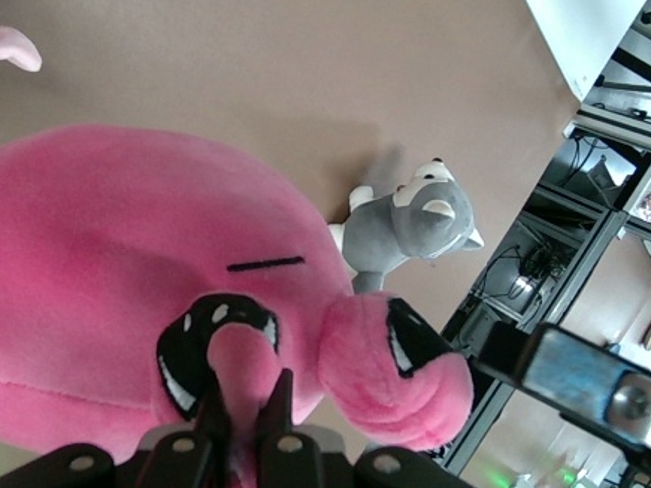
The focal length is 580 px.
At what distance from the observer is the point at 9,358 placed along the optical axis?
0.17 meters

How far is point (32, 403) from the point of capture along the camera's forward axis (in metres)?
0.17

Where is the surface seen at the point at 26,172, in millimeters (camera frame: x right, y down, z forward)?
(-104, -25, 192)

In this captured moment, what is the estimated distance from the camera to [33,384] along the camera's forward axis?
170 millimetres

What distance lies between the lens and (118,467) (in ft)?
0.39

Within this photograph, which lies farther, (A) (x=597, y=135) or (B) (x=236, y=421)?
(A) (x=597, y=135)

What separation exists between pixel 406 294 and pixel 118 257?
94.1cm

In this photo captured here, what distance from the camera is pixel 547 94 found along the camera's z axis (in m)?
1.10

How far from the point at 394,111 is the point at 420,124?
7.0 centimetres

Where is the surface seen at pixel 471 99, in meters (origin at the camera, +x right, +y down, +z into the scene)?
(0.234, -0.235, 0.938)

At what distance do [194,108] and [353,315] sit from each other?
1.538ft

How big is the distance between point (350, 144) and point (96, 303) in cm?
64.2

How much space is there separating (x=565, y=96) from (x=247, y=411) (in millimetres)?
1173

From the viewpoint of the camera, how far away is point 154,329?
180 millimetres

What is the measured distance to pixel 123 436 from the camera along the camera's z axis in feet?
0.57

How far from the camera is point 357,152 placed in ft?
2.67

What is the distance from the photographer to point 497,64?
945 millimetres

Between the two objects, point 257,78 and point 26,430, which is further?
point 257,78

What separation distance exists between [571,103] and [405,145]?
503mm

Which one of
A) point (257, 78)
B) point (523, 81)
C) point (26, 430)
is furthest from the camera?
point (523, 81)

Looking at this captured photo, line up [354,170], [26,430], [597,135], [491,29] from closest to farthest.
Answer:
[26,430]
[354,170]
[491,29]
[597,135]

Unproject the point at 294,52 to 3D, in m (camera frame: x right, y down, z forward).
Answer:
(-0.036, -0.221, 0.655)

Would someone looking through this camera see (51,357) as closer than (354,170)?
Yes
